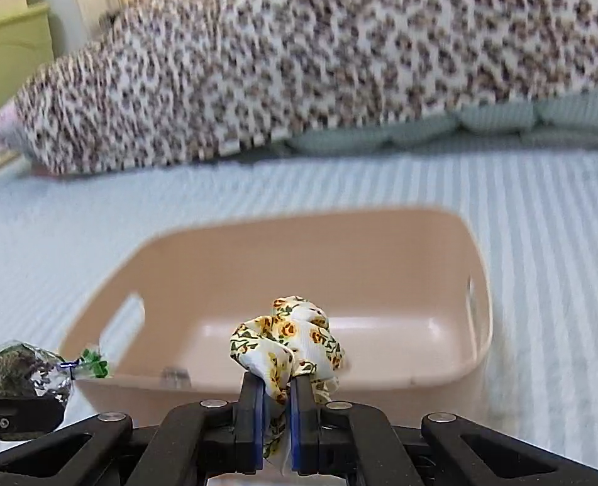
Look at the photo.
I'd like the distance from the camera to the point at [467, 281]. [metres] 0.346 m
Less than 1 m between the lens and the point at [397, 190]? yes
